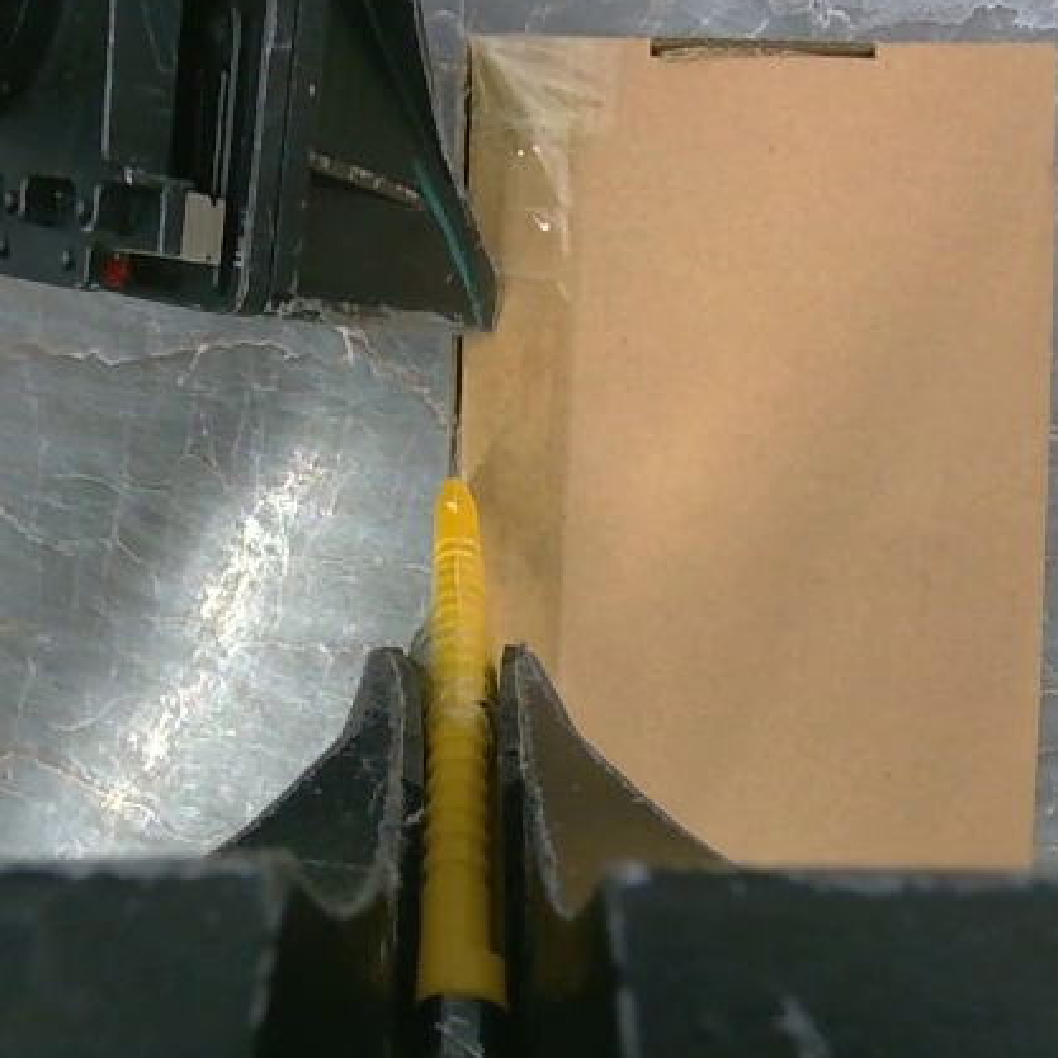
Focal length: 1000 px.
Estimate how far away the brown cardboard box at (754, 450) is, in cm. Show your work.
Actual size ≈ 13.1 cm
Opposite edges: (462, 442), (1046, 459)
Apparent size = √((1046 − 462)² + (459 − 442)²) = 584 px
Distance = focal length × actual size ÷ apparent size = 1000 × 13.1 ÷ 584 = 22.4 cm
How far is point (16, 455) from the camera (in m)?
0.259
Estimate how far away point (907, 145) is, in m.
0.217
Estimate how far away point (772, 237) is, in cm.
21.8
